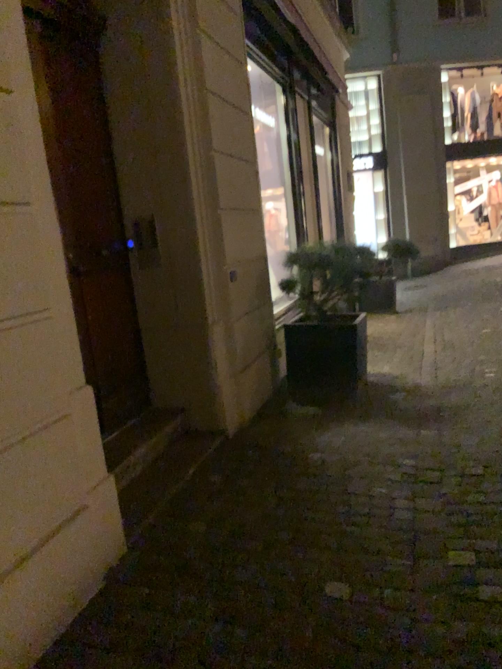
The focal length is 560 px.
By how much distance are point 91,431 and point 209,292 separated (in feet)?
5.47

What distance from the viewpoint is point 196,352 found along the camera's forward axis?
3.75 metres

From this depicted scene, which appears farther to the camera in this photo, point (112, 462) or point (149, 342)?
point (149, 342)

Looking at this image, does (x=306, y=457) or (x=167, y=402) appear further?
(x=167, y=402)

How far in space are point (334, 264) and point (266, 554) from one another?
2.90 metres

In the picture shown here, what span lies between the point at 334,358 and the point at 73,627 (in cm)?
302

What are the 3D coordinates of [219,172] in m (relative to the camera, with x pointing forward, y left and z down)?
(3.93, 0.21, -1.08)

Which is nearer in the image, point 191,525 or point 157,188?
point 191,525

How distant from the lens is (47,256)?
2.08 meters

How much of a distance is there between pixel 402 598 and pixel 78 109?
3072mm

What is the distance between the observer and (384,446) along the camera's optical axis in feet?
11.0

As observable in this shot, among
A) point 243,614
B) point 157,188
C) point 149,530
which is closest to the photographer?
point 243,614

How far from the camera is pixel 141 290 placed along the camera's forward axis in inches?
149

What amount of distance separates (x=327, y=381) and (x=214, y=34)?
9.02 ft

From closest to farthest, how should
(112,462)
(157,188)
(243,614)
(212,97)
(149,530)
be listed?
(243,614)
(149,530)
(112,462)
(157,188)
(212,97)

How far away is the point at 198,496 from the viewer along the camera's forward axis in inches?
113

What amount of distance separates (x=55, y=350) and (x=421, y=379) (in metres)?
3.43

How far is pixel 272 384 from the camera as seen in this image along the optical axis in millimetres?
4699

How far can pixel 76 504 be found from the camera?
6.94 feet

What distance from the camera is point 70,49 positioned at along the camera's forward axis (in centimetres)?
327

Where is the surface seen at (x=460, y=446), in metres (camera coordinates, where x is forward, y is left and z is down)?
(3.23, -1.21, 0.69)

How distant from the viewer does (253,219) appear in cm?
464

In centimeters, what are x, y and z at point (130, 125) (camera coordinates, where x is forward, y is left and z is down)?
(357, 76, -129)
